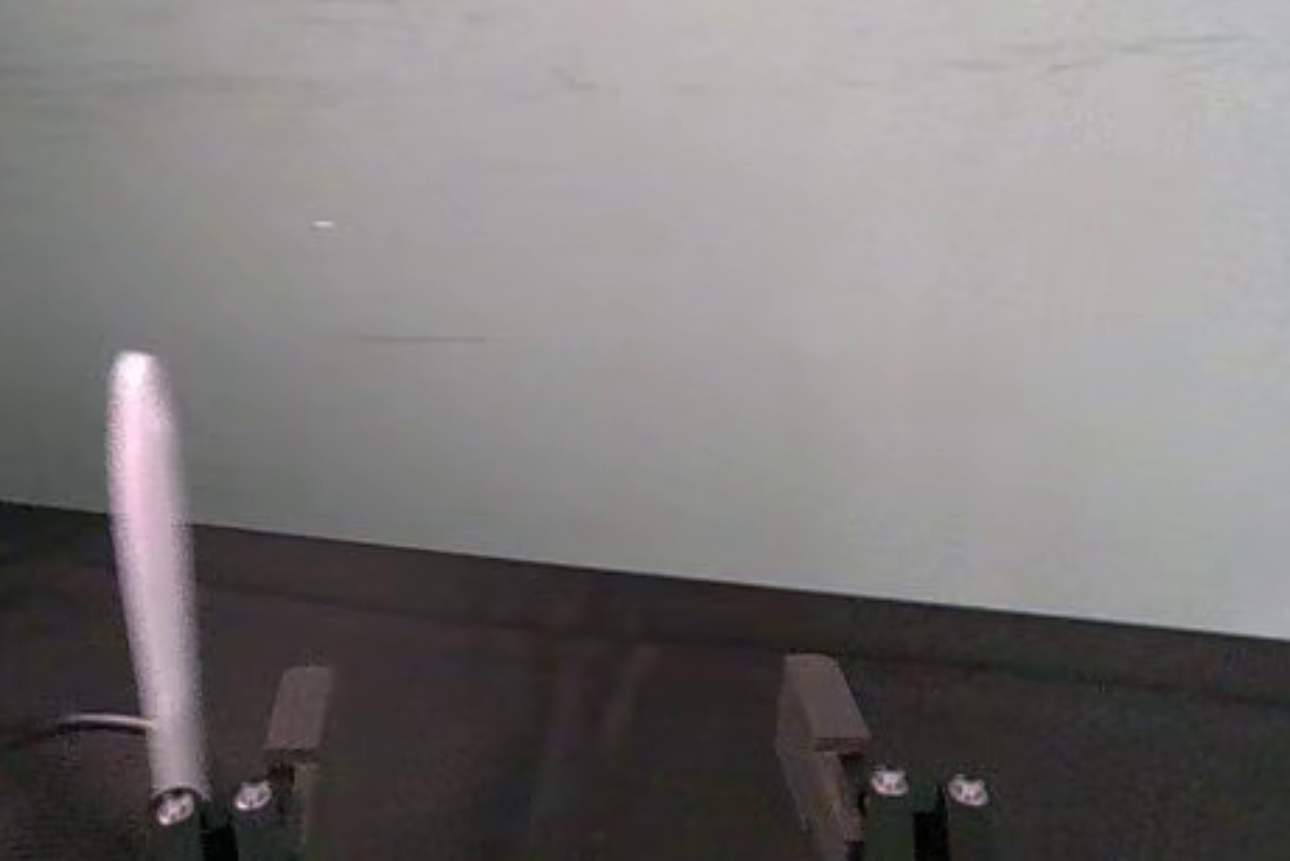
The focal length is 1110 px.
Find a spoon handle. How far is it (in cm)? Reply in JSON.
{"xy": [155, 567], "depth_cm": 20.5}
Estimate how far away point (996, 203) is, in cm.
65.4
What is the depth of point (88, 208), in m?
0.857
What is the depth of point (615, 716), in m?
0.391
